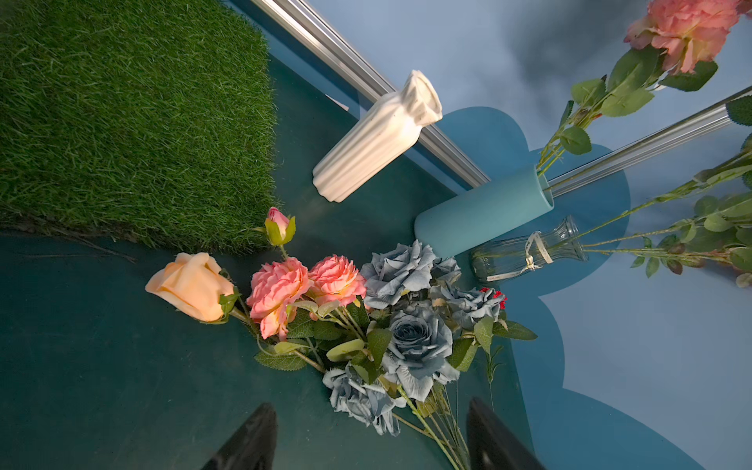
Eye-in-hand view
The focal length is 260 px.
In the image, to move the peach rosebud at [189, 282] to the white ribbed vase, is the direction down or up? -> Up.
When the white ribbed vase is moved to the peach rosebud, does it go right or left in the photo? -> Left.
